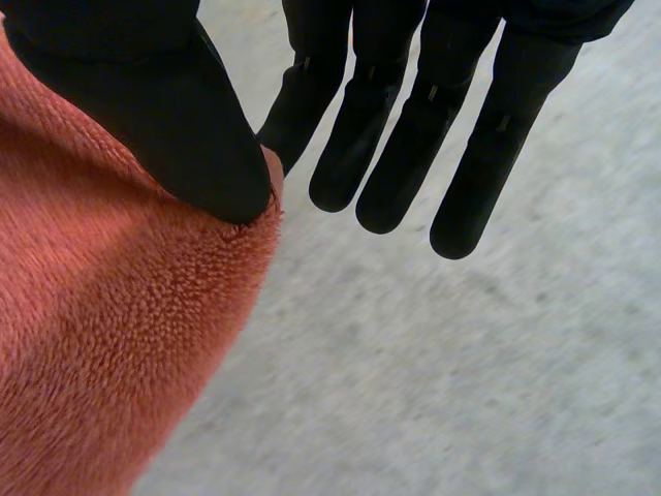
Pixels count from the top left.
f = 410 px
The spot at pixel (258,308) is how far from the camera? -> 0.60 metres
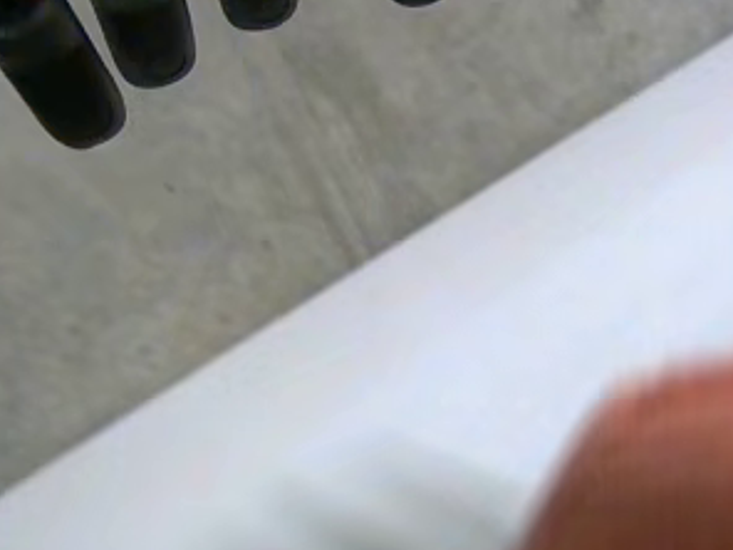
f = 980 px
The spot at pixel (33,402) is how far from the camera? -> 0.48 metres
